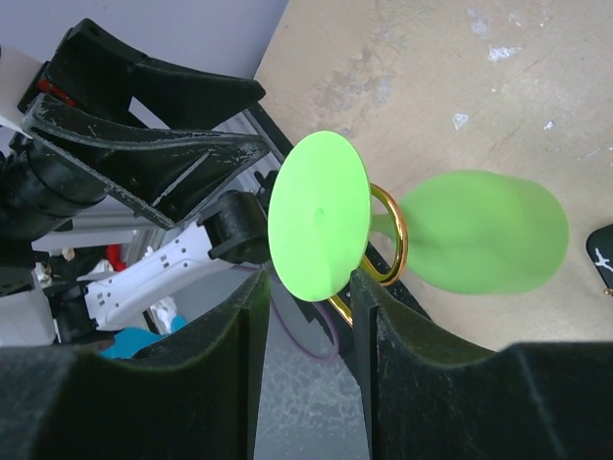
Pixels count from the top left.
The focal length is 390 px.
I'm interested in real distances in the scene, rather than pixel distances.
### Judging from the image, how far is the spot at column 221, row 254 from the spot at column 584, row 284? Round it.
About 37cm.

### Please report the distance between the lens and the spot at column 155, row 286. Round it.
The spot at column 155, row 286 sits about 49cm away.

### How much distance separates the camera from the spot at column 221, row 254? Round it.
Somewhere near 46cm.

